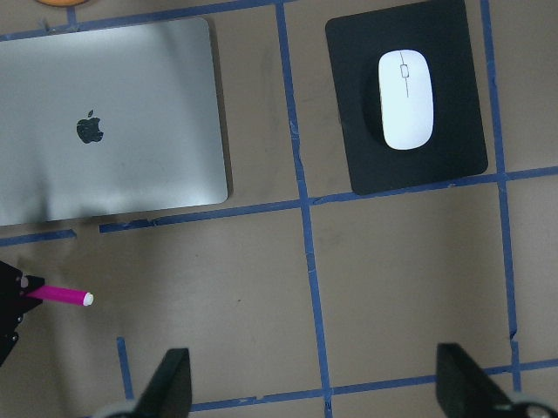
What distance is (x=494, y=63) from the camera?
0.474 metres

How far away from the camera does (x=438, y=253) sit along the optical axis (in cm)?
49.3

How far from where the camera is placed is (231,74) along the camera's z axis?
476mm

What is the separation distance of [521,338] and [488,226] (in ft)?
0.484

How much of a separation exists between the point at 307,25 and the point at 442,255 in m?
0.318

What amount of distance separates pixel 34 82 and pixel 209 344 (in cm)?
37.6

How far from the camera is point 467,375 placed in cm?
12.1

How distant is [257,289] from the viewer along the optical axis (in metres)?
0.497

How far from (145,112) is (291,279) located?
26.5 cm

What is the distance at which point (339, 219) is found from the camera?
1.606ft

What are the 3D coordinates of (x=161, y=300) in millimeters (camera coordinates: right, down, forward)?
(-146, 113, 499)

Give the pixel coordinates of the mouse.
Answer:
(406, 88)

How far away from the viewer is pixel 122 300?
1.637 ft

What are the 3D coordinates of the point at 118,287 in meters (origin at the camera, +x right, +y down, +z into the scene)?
(-0.200, 0.097, 0.498)

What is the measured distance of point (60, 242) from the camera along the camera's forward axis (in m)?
0.494
